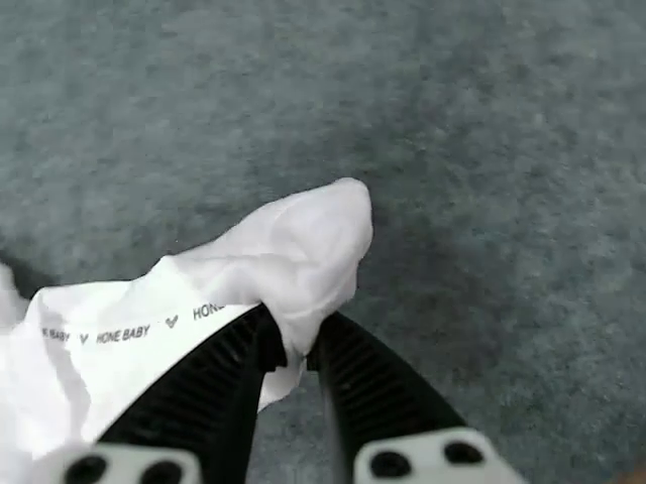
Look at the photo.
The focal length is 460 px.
Compute the depth of point <611, 390> in camera coordinates. Report lengths in millimetres. Roughly is fine. Say it as you would aloud. Answer: Two hundred thirty-seven millimetres.
Camera-to-point <628, 173> range in millimetres? Roughly is fine. Say it as you would aloud. Answer: Two hundred fifty-one millimetres.
What's the distance from my viewpoint to point <398, 290> in millimetres? Roughly is fine. Say it as you would aloud. Answer: Two hundred forty-nine millimetres.
Roughly how far is point <615, 402> from point <392, 245> in the actual scene in millimetres? Roughly is fine. Say it as you would aloud. Answer: One hundred thirty-nine millimetres.
Find the distance between point <392, 245> and the camera. Report lengths in millimetres. Roughly is fine. Say it as you would aloud. Answer: Two hundred fifty-two millimetres.
What depth does the camera see point <224, 220> at in millimetres? Roughly is fine. Say it as you would aloud. Answer: Two hundred fifty-eight millimetres.
Depth to point <220, 227>, please. Report lengths in millimetres. Roughly is fine. Say it as you would aloud. Answer: Two hundred fifty-eight millimetres.
How far does point <615, 402> lie from the point of view of this shot in millimetres? Roughly is fine. Say it as you would aloud. Answer: Two hundred thirty-six millimetres.
